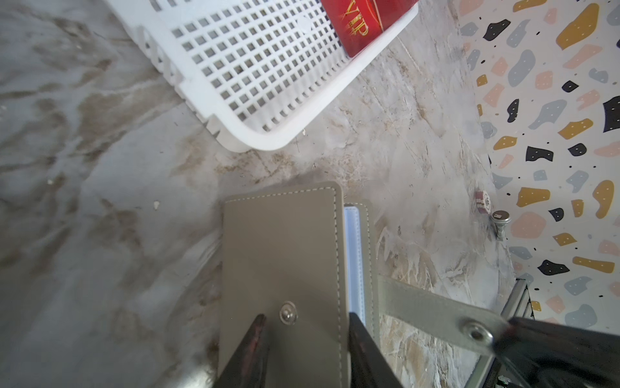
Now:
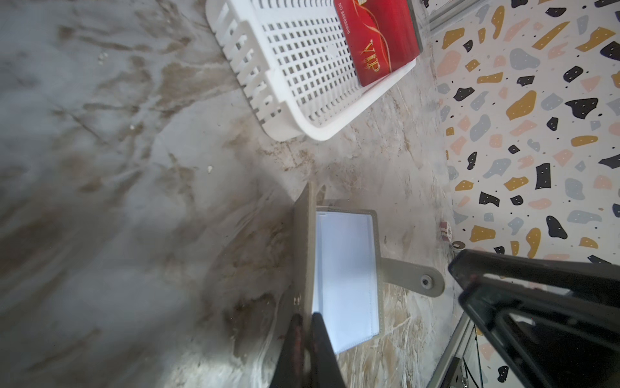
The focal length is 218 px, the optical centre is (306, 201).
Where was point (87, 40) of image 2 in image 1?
out of view
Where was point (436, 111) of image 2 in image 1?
[461, 60]
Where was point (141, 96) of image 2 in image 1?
[56, 143]
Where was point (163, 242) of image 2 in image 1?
[109, 299]
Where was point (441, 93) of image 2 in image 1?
[467, 35]
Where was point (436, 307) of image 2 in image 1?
[475, 290]
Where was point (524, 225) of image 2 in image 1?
[590, 178]
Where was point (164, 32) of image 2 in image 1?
[75, 61]
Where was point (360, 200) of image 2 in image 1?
[362, 192]
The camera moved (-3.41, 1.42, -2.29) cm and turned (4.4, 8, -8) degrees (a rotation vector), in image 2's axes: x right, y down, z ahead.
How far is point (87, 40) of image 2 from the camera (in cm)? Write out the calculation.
In image 1: out of view, so can't triangulate
Depth by eye: about 8.6 cm
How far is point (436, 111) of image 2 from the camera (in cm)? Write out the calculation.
In image 1: (461, 60)
Lens distortion: small, but non-square pixels can throw off triangulation
Depth by eye: about 51.6 cm
